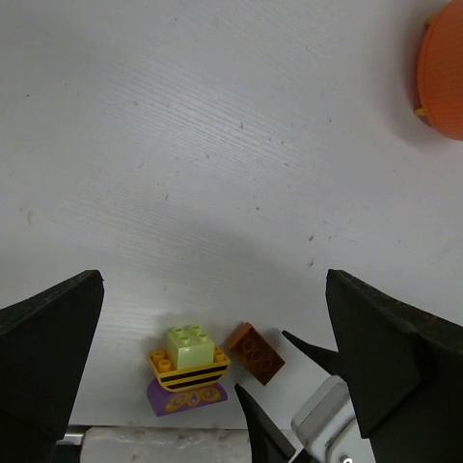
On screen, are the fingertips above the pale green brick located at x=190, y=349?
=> yes
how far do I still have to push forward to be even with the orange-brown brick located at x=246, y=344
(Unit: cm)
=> ~6.3 centimeters
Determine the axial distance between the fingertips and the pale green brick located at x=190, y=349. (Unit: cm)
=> ~3.8 centimeters
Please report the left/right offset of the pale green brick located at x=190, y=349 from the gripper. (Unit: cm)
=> left: 2.3 centimeters
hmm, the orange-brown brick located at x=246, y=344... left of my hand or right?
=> right
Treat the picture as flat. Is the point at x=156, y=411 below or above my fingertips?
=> below
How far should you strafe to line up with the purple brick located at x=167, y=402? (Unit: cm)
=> left: 4.2 centimeters
